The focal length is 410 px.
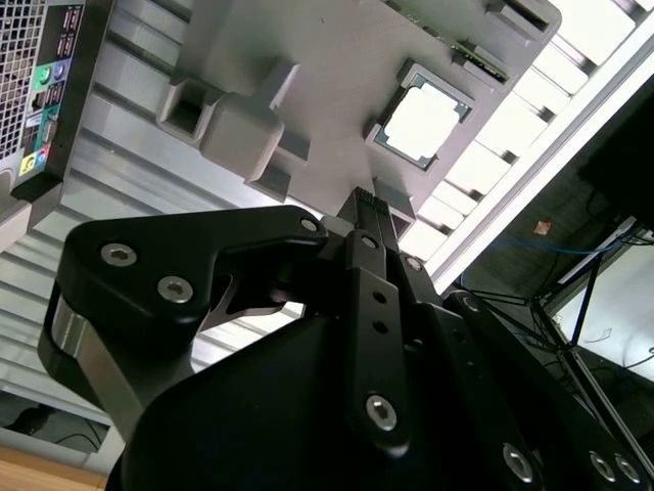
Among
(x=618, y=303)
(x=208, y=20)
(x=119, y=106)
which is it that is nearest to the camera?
(x=208, y=20)

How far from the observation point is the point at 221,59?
0.928 ft

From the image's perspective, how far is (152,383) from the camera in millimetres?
69

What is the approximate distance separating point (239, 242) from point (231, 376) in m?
0.037

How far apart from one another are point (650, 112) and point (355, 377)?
1.408 m

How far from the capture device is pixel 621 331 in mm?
1371

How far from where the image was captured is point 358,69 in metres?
0.284

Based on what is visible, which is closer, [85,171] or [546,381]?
[546,381]

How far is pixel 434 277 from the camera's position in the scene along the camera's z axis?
1.278 ft

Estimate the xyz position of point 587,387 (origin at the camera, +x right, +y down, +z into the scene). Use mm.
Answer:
(702, 386, 1074)

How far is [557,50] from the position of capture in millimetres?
282

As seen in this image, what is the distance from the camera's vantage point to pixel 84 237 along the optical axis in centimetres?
7.7

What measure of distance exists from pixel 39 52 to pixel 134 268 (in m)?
0.240

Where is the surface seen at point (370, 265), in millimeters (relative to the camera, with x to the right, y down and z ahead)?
(13, 6, 114)

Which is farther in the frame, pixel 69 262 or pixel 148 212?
pixel 148 212

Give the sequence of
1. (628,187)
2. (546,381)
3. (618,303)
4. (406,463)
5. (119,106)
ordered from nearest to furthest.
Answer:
1. (406,463)
2. (546,381)
3. (119,106)
4. (628,187)
5. (618,303)

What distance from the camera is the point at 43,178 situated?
309 millimetres

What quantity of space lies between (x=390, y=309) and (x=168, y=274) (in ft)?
0.163

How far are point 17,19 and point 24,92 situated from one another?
0.050m

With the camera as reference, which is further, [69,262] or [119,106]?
[119,106]

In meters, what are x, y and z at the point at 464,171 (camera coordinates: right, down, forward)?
(0.114, -0.059, 0.331)

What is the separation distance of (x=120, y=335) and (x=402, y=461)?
2.10 inches

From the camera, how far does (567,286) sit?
1267mm
